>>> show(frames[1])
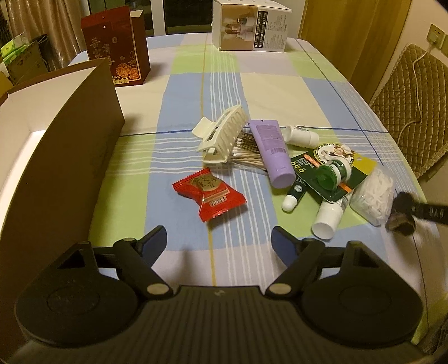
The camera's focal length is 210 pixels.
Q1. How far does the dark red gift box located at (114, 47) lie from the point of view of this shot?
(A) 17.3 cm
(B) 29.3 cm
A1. (B)

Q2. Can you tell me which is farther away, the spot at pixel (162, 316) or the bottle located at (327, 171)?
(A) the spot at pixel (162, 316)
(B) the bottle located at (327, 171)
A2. (B)

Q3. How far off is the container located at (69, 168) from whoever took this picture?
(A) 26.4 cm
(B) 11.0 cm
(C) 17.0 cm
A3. (C)

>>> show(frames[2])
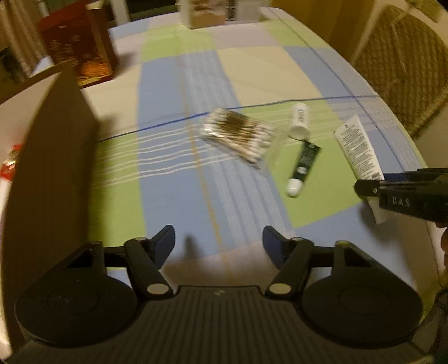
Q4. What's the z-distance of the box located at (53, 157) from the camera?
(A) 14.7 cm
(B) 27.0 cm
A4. (A)

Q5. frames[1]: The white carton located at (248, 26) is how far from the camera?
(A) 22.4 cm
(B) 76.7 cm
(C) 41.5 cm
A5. (C)

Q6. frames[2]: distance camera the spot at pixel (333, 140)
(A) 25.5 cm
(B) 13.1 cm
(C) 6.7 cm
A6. (A)

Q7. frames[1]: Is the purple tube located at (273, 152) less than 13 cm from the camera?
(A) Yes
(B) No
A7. (B)

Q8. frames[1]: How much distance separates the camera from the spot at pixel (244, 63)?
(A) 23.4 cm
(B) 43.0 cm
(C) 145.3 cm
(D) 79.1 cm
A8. (B)

